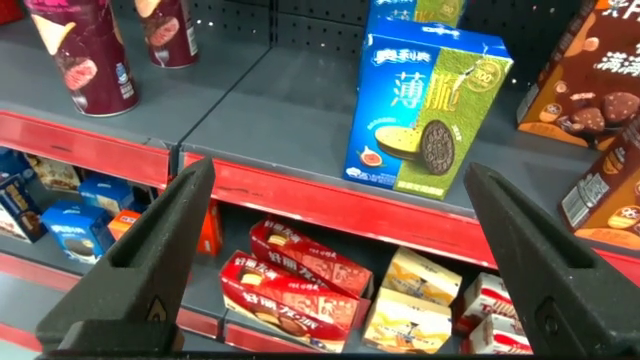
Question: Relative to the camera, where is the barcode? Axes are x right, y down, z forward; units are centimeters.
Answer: (20.5, 2.0, 25.8)

